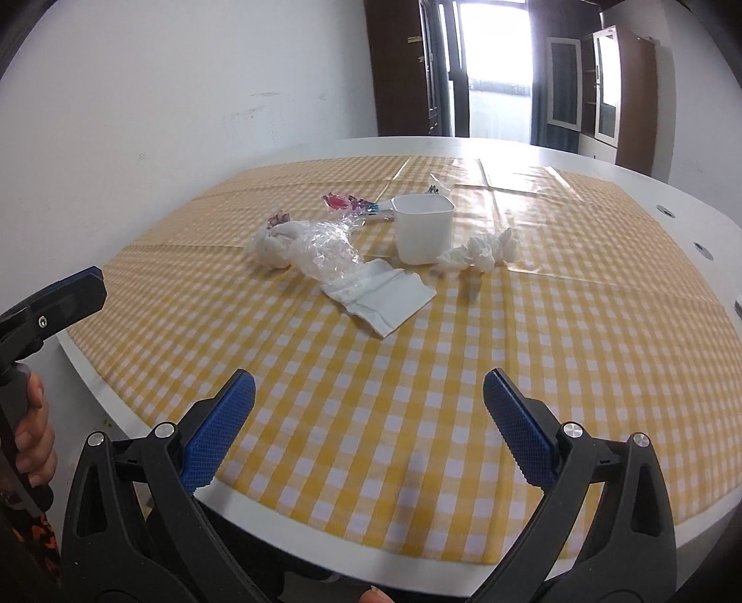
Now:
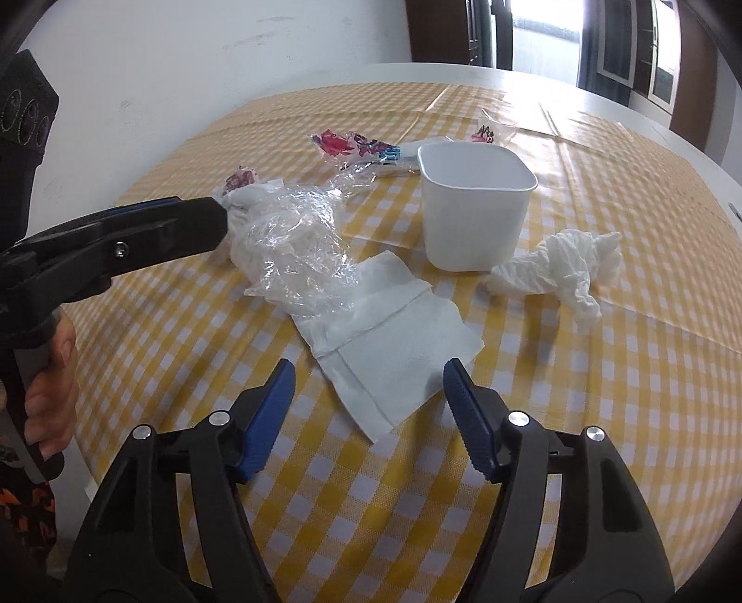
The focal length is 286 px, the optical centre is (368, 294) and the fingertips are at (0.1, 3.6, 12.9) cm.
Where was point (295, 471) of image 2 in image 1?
[338, 362]
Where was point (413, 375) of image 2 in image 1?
[399, 306]
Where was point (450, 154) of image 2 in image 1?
[409, 200]
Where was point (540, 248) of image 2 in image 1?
[463, 243]
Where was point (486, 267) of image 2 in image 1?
[434, 260]
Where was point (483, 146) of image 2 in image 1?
[428, 195]
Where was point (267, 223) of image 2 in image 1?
[311, 237]
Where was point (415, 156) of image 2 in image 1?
[388, 208]
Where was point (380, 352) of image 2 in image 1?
[380, 298]
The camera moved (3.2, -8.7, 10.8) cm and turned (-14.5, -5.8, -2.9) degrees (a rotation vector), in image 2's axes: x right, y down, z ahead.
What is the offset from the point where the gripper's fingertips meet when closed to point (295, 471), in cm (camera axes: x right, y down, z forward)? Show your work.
In image 1: (338, 362)
Lens distortion: too large to triangulate
Depth: about 11.1 cm
Right of the camera: about -3.4 cm
Down from the camera: about 8.2 cm
Offset = (right, down, depth) - fingertips = (-3.4, 8.2, 11.1) - (0.1, 3.6, 12.9) = (-3.5, 4.6, -1.8) cm
If I closed now, would that point be between the fingertips? no
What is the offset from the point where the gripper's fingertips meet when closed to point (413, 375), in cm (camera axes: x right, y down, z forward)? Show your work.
In image 1: (399, 306)
Lens distortion: small
Without the rotation = (399, 306) rotated by (14.5, 5.8, 2.9) degrees = (431, 235)
Disparity in y = 235 - 375 = -140 px
Pixels from centre = 235 - 294 = -59 px
Depth = (focal length * move down - pixels from centre * move ahead) / disparity = (286 * (-8.7) - (-59) * 10.8) / (-140) = (-2488.2 - (-637.2)) / (-140) = -1851 / (-140) = 13.2 cm
Right of the camera: about 2.2 cm
Down from the camera: about 3.9 cm
Offset = (right, down, depth) - fingertips = (2.2, 3.9, 13.2) - (0.1, 3.6, 12.9) = (2.1, 0.3, 0.3) cm
If I closed now, would that point be between the fingertips? maybe
